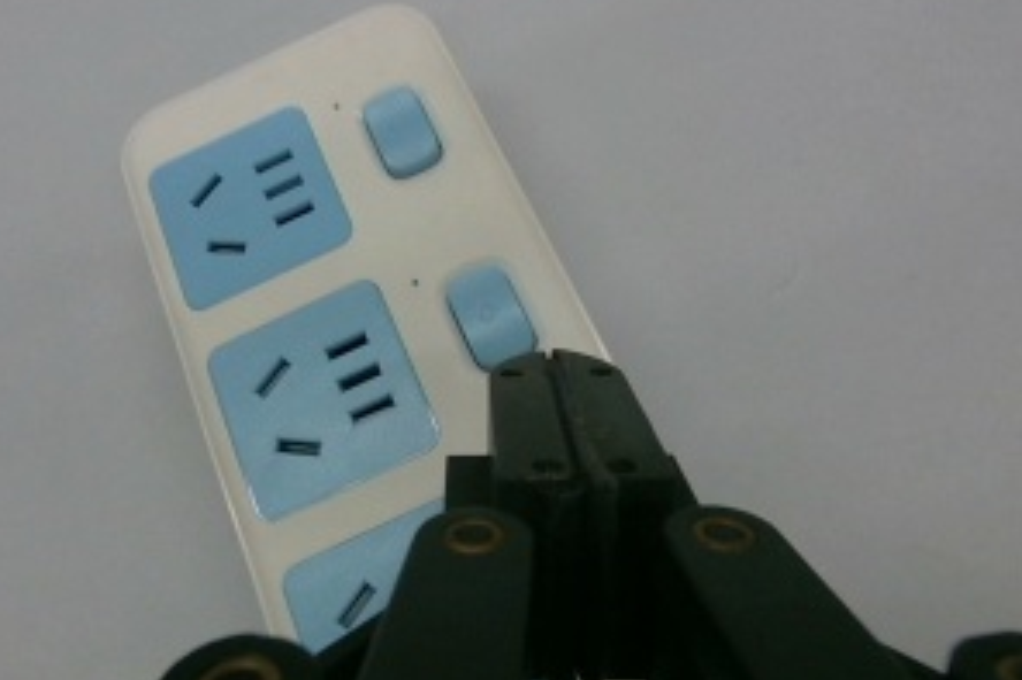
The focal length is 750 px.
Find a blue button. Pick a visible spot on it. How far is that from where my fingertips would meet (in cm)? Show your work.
Where the fingertips would meet: pixel (554, 412), depth ≈ 11.4 cm
Blue button: pixel (402, 129), depth ≈ 14.2 cm
Ahead = object depth - fingertip depth = 14.2 - 11.4 = 2.8 cm
Right of the fingertips ≈ -2.6 cm
Down from the fingertips ≈ -5.2 cm
Distance = sqrt(ahead^2 + right^2 + down^2) = sqrt(2.8^2 + (-2.6)^2 + (-5.2)^2) = 6.5 cm
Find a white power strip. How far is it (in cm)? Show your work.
Position in the image: (360, 277)
Edges: (196, 398), (543, 235)
Span in the image = sqrt((543 - 196)^2 + (398 - 235)^2) = 383 px
Actual span ≈ 6.8 cm
Distance from the camera = focal length * actual span / span in the image = 750 * 6.8 / 383 = 13.3 cm
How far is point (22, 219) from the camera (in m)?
0.185
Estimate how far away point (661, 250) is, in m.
0.161
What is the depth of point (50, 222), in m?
0.183
